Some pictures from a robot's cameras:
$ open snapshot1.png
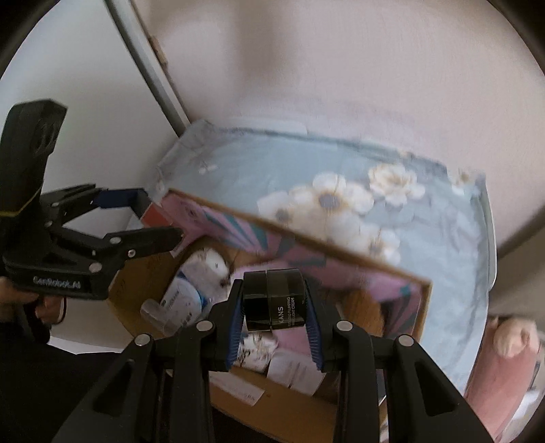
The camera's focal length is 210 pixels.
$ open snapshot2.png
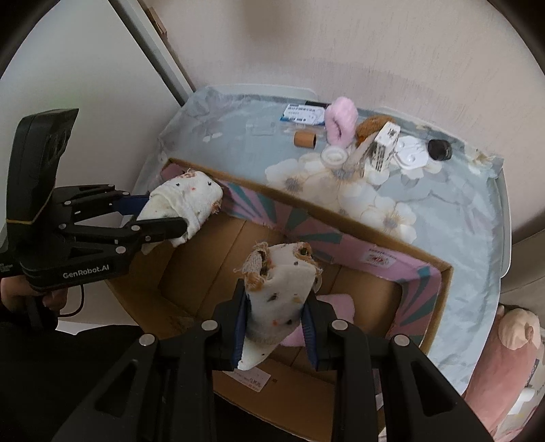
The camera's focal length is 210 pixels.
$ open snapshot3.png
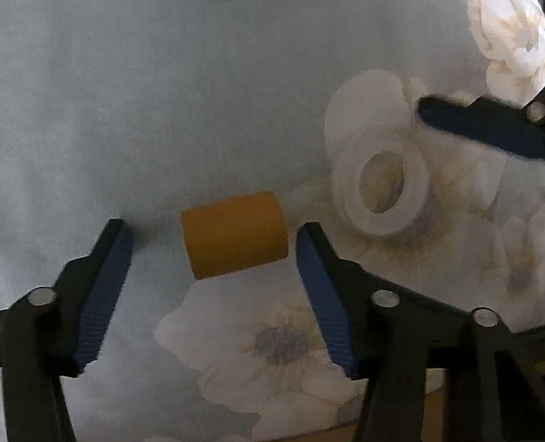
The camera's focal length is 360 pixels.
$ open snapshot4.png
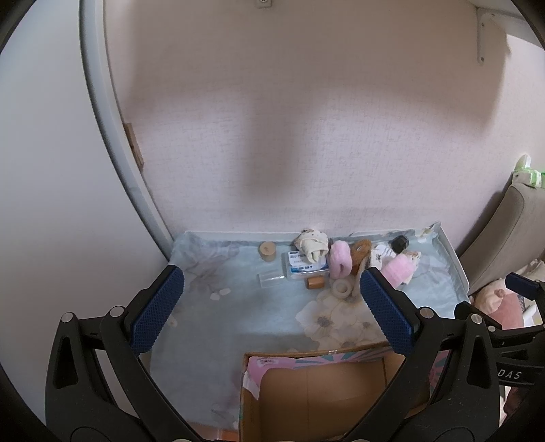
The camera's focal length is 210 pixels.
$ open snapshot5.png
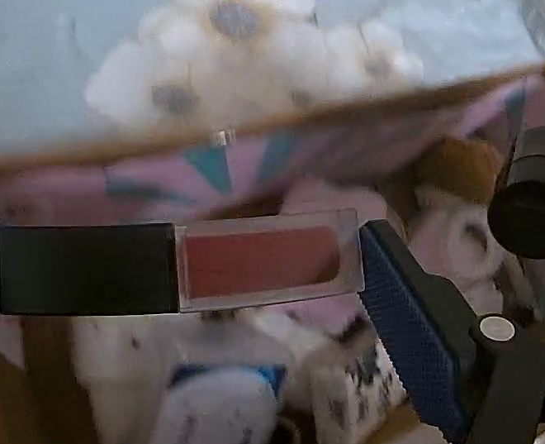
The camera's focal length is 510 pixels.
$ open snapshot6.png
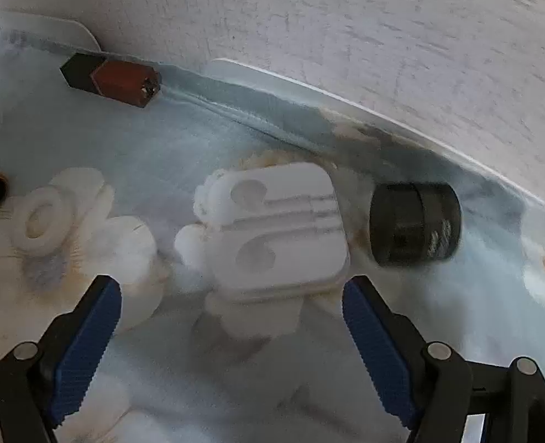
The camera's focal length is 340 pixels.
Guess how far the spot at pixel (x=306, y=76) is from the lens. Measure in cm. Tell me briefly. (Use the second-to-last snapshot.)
Maybe 32.4 centimetres.
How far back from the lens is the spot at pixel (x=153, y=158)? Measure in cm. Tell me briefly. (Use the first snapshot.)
Maybe 41.2 centimetres.
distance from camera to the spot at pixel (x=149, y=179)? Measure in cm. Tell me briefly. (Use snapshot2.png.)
Maybe 35.4 centimetres.
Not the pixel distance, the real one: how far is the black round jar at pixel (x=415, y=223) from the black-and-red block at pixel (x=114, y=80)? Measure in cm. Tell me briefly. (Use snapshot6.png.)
Roughly 18.8 centimetres in a straight line.
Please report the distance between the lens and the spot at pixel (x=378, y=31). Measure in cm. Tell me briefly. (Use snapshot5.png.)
Approximately 35.2 centimetres.
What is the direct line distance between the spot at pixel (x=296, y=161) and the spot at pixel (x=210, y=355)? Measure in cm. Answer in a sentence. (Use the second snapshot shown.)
The distance is about 27.9 centimetres.
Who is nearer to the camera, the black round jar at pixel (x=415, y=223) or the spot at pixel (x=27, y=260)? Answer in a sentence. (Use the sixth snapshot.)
That's the black round jar at pixel (x=415, y=223).
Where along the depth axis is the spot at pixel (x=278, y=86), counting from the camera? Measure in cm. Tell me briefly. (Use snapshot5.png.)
31.6 centimetres.
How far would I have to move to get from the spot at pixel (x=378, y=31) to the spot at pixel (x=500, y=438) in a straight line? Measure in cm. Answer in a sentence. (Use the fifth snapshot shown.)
My estimate is 33.9 centimetres.
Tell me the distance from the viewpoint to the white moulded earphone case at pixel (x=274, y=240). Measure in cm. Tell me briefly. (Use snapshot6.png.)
15.1 centimetres.
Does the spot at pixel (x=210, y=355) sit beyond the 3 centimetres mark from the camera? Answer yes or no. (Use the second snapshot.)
Yes.
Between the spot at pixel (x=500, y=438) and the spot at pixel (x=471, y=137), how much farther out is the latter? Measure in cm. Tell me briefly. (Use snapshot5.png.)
Looks like 25.1 centimetres.
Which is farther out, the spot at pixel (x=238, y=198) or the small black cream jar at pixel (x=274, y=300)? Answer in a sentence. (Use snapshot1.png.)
The more distant is the spot at pixel (x=238, y=198).
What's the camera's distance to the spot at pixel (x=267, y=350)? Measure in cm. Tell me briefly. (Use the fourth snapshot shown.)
Approximately 29.5 centimetres.
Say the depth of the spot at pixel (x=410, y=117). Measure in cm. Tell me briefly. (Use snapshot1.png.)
Close to 24.5 centimetres.
